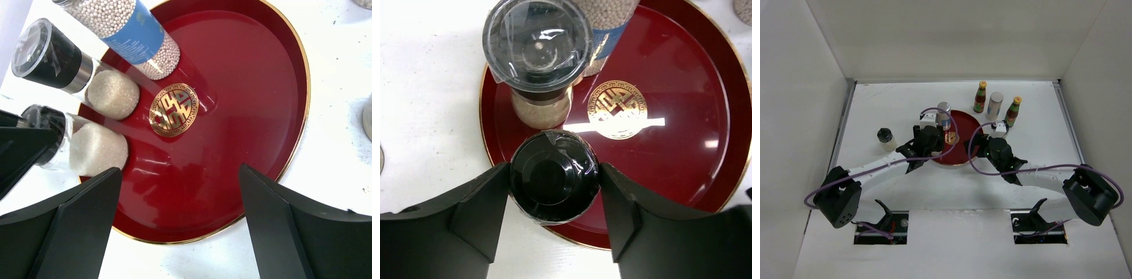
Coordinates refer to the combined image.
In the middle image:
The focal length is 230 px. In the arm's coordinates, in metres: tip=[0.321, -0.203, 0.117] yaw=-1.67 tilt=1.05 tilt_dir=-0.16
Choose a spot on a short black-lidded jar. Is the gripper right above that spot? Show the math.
Short black-lidded jar: at (554, 183)
Going straight down, the gripper lands at: (554, 168)
Gap right in the picture ≈ -0.001 m
Gap up in the picture ≈ -0.009 m
Picture right, in the arm's axes = (cos(yaw), sin(yaw)) = (cos(-1.67), sin(-1.67)) = (-0.099, -0.995)
Picture up, in the arm's axes = (-sin(yaw), cos(yaw)) = (0.995, -0.099)
Move = gap right × picture right + gap up × picture up = -0.001 × (-0.099, -0.995) + (-0.009) × (0.995, -0.099) = (-0.009, 0.002) m
New position = tip + move = (0.321, -0.203) + (-0.009, 0.002) = (0.312, -0.201) m
Length of the move = √((-0.009)² + 0.002²) = 0.009 m
Lined up (within 0.02 m)? 0.009 < 0.02, so yes
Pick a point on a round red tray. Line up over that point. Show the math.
Round red tray: at (682, 116)
Going straight down, the gripper lands at: (554, 168)
Gap right in the picture ≈ 0.161 m
Gap up in the picture ≈ 0.067 m
Picture right, in the arm's axes = (cos(yaw), sin(yaw)) = (cos(-1.67), sin(-1.67)) = (-0.099, -0.995)
Picture up, in the arm's axes = (-sin(yaw), cos(yaw)) = (0.995, -0.099)
Move = gap right × picture right + gap up × picture up = 0.161 × (-0.099, -0.995) + 0.067 × (0.995, -0.099) = (0.051, -0.167) m
New position = tip + move = (0.321, -0.203) + (0.051, -0.167) = (0.372, -0.370) m
Length of the move = √(0.051² + (-0.167)²) = 0.175 m
Already lined up (within 0.02 m)? 0.175 ≥ 0.02, so no
